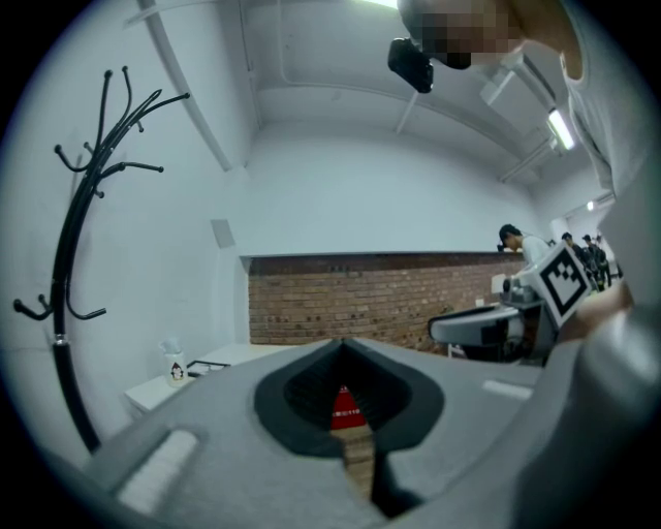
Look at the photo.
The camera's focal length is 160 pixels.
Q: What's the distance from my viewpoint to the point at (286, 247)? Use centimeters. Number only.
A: 109
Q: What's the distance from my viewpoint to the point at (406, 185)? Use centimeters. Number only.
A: 132
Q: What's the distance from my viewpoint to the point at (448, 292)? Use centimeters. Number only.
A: 130
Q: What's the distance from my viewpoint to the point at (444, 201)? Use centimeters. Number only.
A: 135
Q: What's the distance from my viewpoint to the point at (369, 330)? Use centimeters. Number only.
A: 116
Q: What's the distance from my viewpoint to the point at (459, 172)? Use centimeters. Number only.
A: 151
